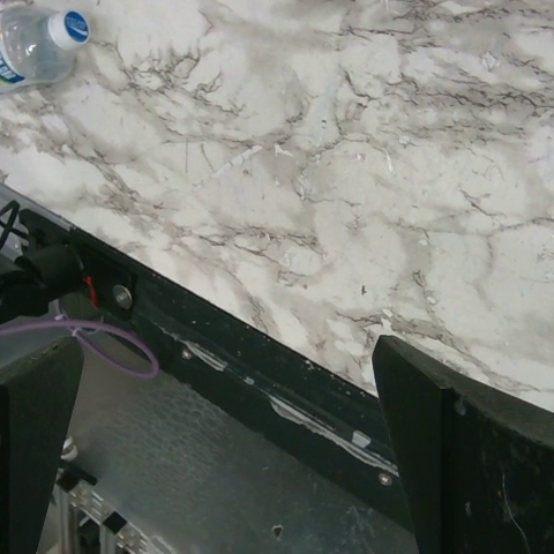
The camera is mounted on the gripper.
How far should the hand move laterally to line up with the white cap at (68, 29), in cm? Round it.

14 centimeters to the left.

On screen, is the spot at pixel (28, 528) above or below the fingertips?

Below.

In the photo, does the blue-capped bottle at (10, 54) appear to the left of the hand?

Yes.

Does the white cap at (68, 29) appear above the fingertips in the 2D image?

Yes.

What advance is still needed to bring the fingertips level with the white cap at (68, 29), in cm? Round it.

Around 35 centimeters.

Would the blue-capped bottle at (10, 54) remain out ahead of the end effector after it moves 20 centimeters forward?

Yes.

